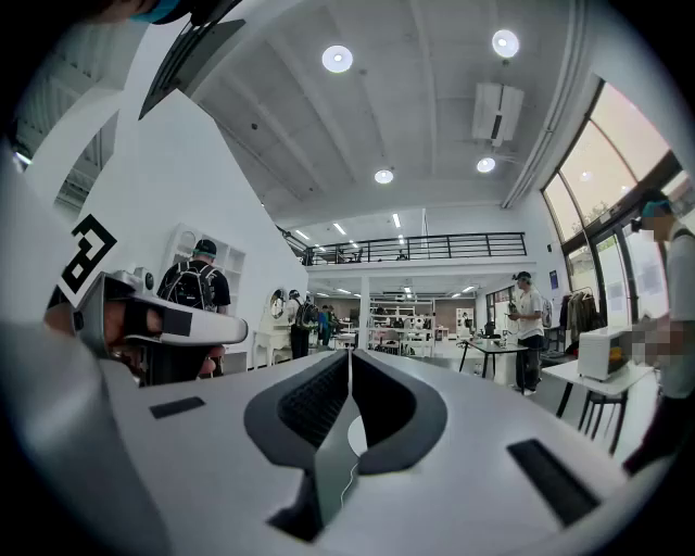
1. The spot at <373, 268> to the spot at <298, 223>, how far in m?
4.32 meters
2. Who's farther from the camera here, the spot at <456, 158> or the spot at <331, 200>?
The spot at <331, 200>
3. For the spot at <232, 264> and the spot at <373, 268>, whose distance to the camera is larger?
The spot at <373, 268>
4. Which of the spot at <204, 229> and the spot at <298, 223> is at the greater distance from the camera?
The spot at <298, 223>
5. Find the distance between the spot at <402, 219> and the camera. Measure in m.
6.99 meters
